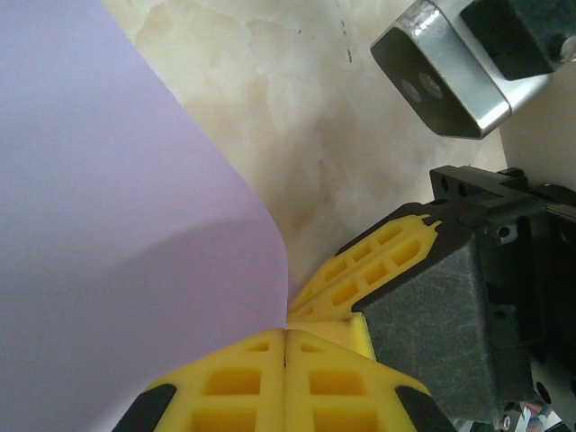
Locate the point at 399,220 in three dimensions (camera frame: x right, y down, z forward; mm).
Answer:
(43, 1, 131)

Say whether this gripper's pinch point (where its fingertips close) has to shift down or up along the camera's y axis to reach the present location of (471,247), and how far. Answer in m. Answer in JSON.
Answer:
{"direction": "up", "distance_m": 0.027}

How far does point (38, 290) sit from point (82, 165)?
1.44 inches

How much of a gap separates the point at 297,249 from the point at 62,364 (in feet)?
0.299

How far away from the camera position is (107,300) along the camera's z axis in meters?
0.105

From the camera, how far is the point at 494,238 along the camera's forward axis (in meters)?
0.096

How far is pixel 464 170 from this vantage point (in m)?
0.144

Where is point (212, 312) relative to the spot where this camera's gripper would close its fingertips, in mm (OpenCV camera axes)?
(-25, -1, 32)

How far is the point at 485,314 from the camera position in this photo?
0.319 feet

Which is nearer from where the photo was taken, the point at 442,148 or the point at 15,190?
the point at 15,190

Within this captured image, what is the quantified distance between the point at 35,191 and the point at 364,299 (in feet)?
0.315

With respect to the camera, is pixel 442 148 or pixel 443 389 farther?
pixel 442 148

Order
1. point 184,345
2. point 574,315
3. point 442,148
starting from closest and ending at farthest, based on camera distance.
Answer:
1. point 574,315
2. point 184,345
3. point 442,148

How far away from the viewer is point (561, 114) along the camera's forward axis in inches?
3.74

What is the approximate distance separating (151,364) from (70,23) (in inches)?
4.14

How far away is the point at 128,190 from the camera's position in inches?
4.32

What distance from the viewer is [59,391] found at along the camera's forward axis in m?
0.096

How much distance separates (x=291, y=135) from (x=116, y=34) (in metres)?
0.073

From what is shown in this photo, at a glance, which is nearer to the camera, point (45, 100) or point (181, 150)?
point (45, 100)

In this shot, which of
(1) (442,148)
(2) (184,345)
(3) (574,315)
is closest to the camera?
(3) (574,315)

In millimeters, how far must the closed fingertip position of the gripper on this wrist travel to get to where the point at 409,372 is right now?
39

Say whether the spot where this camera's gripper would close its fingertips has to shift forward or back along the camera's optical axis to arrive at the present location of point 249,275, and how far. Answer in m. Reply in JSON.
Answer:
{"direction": "forward", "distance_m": 0.043}

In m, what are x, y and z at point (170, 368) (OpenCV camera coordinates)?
(-0.037, 0.049, 0.116)

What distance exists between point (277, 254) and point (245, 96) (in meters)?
0.064

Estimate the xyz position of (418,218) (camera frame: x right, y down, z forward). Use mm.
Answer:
(47, 0, 122)

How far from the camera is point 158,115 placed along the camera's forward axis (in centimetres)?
11.7

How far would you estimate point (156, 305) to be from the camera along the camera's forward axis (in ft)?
0.373
